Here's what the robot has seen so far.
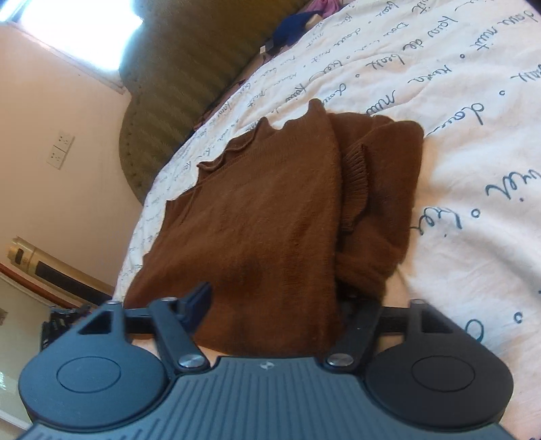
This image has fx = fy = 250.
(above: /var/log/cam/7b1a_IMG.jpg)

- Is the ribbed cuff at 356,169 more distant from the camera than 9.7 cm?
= Yes.
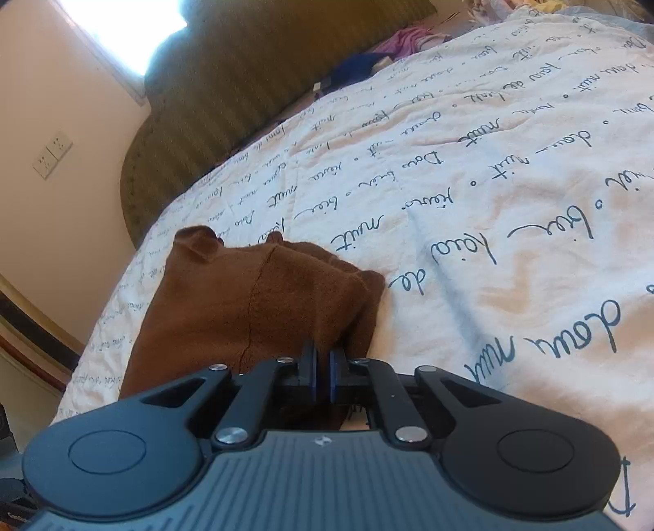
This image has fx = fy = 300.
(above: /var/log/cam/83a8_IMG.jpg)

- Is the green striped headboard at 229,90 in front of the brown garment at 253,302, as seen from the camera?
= No.
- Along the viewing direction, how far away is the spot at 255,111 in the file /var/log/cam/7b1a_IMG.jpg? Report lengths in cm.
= 36.4
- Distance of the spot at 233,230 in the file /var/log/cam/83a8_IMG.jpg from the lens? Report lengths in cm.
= 36.5
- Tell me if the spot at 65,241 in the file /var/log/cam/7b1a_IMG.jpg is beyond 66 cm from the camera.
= Yes.
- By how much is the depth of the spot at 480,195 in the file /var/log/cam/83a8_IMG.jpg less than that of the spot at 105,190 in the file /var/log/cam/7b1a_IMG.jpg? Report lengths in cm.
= 78.1
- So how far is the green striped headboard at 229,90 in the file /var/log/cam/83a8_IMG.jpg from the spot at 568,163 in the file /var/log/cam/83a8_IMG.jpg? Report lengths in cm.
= 110.9
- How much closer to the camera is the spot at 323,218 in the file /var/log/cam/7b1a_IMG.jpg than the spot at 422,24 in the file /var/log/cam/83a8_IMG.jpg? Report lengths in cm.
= 100.3
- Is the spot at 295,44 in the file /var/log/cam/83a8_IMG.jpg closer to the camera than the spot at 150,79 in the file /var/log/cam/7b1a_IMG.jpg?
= No.
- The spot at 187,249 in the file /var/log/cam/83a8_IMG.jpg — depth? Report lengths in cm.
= 27.5
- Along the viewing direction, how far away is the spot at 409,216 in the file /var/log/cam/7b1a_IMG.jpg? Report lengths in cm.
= 10.9
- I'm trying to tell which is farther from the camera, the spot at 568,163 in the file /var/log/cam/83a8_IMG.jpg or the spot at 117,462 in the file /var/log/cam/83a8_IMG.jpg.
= spot at 568,163 in the file /var/log/cam/83a8_IMG.jpg
